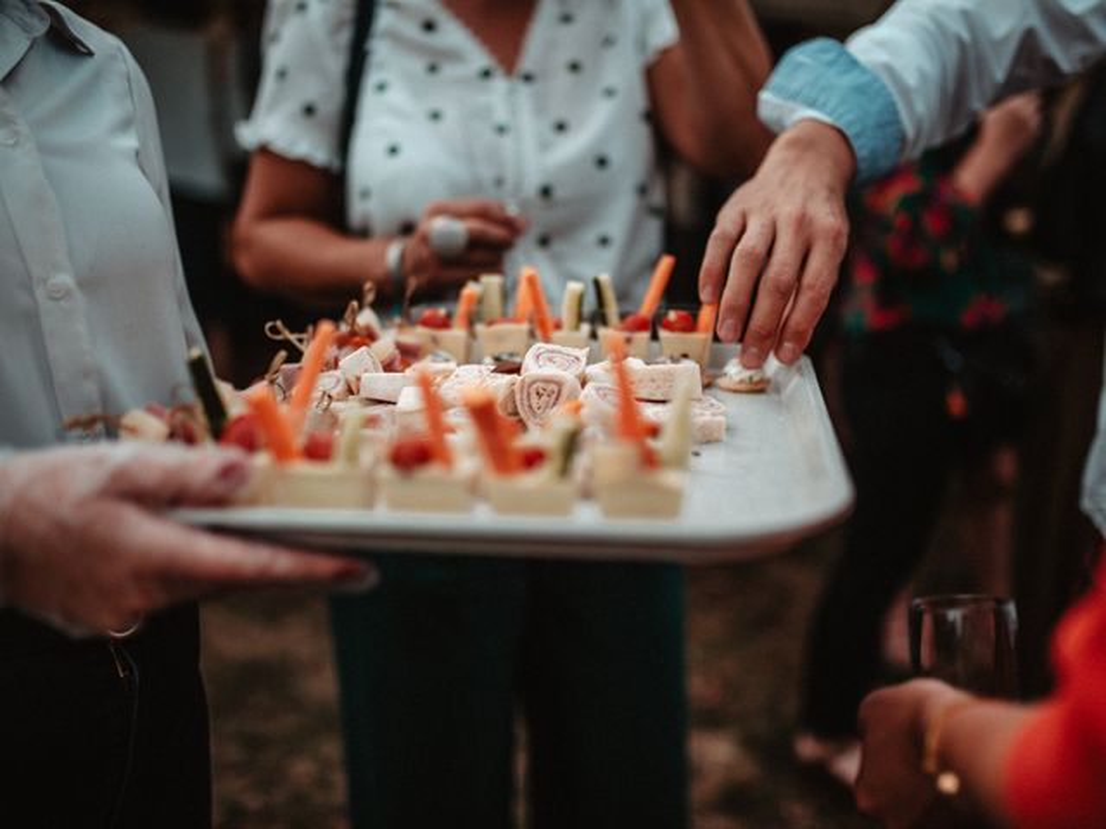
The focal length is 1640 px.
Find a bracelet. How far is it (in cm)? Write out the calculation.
Position in the image: (934, 748)
Edge pixels: (937, 790), (949, 703)
Apparent size = sqrt((949 - 937)^2 + (790 - 703)^2) = 88 px
Real size ≈ 4.8 cm
Distance = focal length * real size / apparent size = 1640 * 4.8 / 88 = 89.5 cm
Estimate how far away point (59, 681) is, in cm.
104.3
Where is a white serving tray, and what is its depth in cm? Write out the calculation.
Position in the image: (714, 517)
Edge pixels: (180, 517), (844, 465)
Apparent size = sqrt((844 - 180)^2 + (517 - 465)^2) = 666 px
Real size ≈ 36.5 cm
Distance = focal length * real size / apparent size = 1640 * 36.5 / 666 = 89.9 cm
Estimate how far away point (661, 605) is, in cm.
127.2
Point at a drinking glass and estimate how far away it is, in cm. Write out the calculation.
Position in the image: (966, 643)
Edge pixels: (911, 610), (1017, 672)
Apparent size = sqrt((1017 - 911)^2 + (672 - 610)^2) = 123 px
Real size ≈ 7.9 cm
Distance = focal length * real size / apparent size = 1640 * 7.9 / 123 = 105.3 cm
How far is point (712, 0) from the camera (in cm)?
141.9
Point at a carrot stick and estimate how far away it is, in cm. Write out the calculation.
Position in the image: (628, 405)
Edge pixels: (612, 341), (647, 465)
Apparent size = sqrt((647 - 612)^2 + (465 - 341)^2) = 129 px
Real size ≈ 7.7 cm
Distance = focal length * real size / apparent size = 1640 * 7.7 / 129 = 97.9 cm
